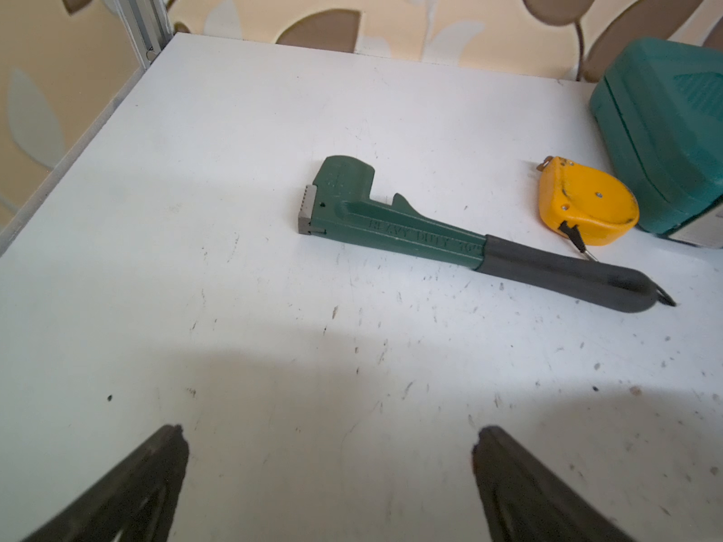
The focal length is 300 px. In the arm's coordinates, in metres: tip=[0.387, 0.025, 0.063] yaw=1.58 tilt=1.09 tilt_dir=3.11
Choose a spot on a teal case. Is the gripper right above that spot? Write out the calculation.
Teal case: pixel (678, 104)
Going straight down, the gripper lands at: (324, 458)
Offset right in the image ≈ 0.251 m
Offset up in the image ≈ 0.201 m
Image right, in the arm's axes = (cos(yaw), sin(yaw)) = (cos(1.58), sin(1.58)) = (-0.009, 1.000)
Image up, in the arm's axes = (-sin(yaw), cos(yaw)) = (-1.000, -0.009)
Move = offset right × image right + offset up × image up = 0.251 × (-0.009, 1.000) + 0.201 × (-1.000, -0.009) = (-0.203, 0.249) m
New position = tip + move = (0.387, 0.025) + (-0.203, 0.249) = (0.184, 0.274) m
Length of the move = √((-0.203)² + 0.249²) = 0.321 m
Lined up (within 0.02 m)? 0.321 ≥ 0.02, so no
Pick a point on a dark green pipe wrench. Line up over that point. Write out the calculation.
Dark green pipe wrench: pixel (340, 215)
Going straight down, the gripper lands at: (324, 458)
Offset right in the image ≈ 0.008 m
Offset up in the image ≈ 0.121 m
Image right, in the arm's axes = (cos(yaw), sin(yaw)) = (cos(1.58), sin(1.58)) = (-0.009, 1.000)
Image up, in the arm's axes = (-sin(yaw), cos(yaw)) = (-1.000, -0.009)
Move = offset right × image right + offset up × image up = 0.008 × (-0.009, 1.000) + 0.121 × (-1.000, -0.009) = (-0.121, 0.007) m
New position = tip + move = (0.387, 0.025) + (-0.121, 0.007) = (0.266, 0.032) m
Length of the move = √((-0.121)² + 0.007²) = 0.121 m
Lined up already (within 0.02 m)? 0.121 ≥ 0.02, so no
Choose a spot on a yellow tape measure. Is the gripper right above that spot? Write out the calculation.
Yellow tape measure: pixel (587, 204)
Going straight down, the gripper lands at: (324, 458)
Offset right in the image ≈ 0.178 m
Offset up in the image ≈ 0.138 m
Image right, in the arm's axes = (cos(yaw), sin(yaw)) = (cos(1.58), sin(1.58)) = (-0.009, 1.000)
Image up, in the arm's axes = (-sin(yaw), cos(yaw)) = (-1.000, -0.009)
Move = offset right × image right + offset up × image up = 0.178 × (-0.009, 1.000) + 0.138 × (-1.000, -0.009) = (-0.140, 0.177) m
New position = tip + move = (0.387, 0.025) + (-0.140, 0.177) = (0.247, 0.202) m
Length of the move = √((-0.140)² + 0.177²) = 0.226 m
Lined up (within 0.02 m)? 0.226 ≥ 0.02, so no
